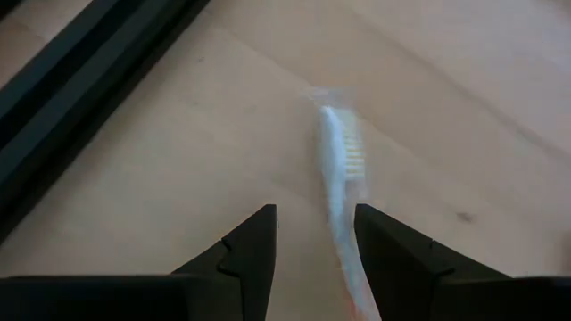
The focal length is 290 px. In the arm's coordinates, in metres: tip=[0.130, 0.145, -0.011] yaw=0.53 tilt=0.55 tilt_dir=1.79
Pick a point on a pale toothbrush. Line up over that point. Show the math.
Pale toothbrush: at (339, 169)
Going straight down, the gripper lands at: (310, 213)
Gap right in the image ≈ 0.011 m
Gap up in the image ≈ 0.018 m
Image right, in the arm's axes = (cos(yaw), sin(yaw)) = (cos(0.53), sin(0.53)) = (0.863, 0.506)
Image up, in the arm's axes = (-sin(yaw), cos(yaw)) = (-0.506, 0.863)
Move = gap right × image right + gap up × image up = 0.011 × (0.863, 0.506) + 0.018 × (-0.506, 0.863) = (0.000, 0.021) m
New position = tip + move = (0.130, 0.145) + (0.000, 0.021) = (0.130, 0.166) m
Length of the move = √(0.000² + 0.021²) = 0.021 m
Already lined up (within 0.02 m)? 0.021 ≥ 0.02, so no
